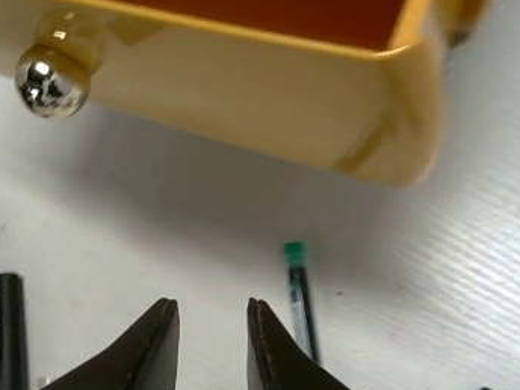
Q: Can you estimate how wide the round knob at (52, 80) actually is in cm?
A: 2.1 cm.
Q: When you look at this picture and think about how far things are from the camera, which would you say is nearer, the round knob at (52, 80) or the green-ended highlighter at (301, 307)?
A: The round knob.
Q: Distance from the round knob at (52, 80) to the drawer at (271, 15) in cm?
A: 8.8 cm.
Q: How far off is the drawer at (271, 15) from whoever took this picture in cm?
A: 21.7 cm.
